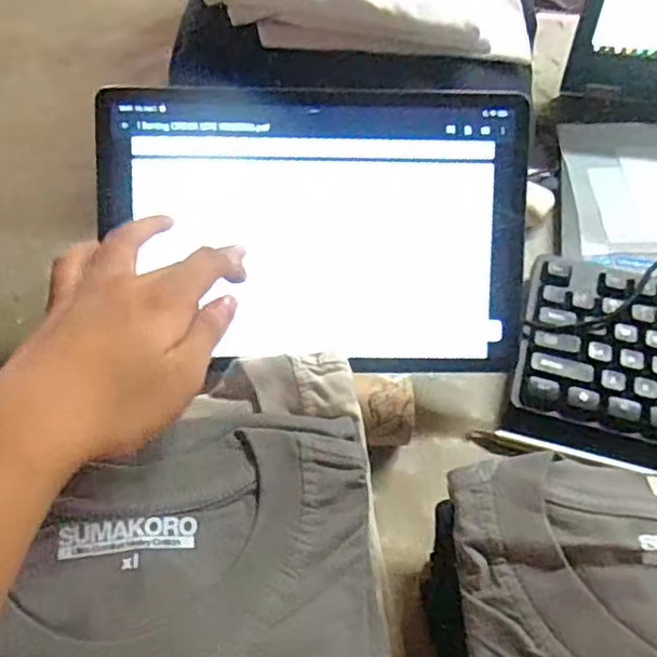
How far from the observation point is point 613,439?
40.1cm

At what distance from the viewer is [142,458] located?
0.327m

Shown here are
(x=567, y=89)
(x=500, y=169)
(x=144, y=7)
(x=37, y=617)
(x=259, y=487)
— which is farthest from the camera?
(x=144, y=7)

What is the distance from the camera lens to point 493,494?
307 mm

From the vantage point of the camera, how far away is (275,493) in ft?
1.056

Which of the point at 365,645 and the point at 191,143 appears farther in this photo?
the point at 191,143

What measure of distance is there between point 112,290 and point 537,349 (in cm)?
27.0

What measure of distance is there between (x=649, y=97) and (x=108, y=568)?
0.556 metres

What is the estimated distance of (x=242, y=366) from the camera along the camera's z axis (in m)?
0.360

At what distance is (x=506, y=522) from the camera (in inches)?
11.71

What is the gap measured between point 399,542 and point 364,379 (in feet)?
0.310

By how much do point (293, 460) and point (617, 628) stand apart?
0.157 m

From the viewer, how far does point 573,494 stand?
30.6 cm

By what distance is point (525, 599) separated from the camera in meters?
0.282

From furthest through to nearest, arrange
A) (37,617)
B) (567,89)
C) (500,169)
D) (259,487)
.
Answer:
(567,89) > (500,169) > (259,487) > (37,617)

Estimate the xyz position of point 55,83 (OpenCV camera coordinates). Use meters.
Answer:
(-0.259, -0.232, 0.617)

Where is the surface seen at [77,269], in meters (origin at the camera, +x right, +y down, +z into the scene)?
(-0.129, -0.030, 0.334)

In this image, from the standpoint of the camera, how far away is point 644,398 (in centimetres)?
41.1

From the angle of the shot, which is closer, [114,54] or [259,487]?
[259,487]

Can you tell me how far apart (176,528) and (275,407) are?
8.3cm

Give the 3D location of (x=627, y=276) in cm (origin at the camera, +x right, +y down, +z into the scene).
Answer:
(20.7, -3.6, 46.6)

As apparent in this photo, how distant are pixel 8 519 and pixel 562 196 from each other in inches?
18.12
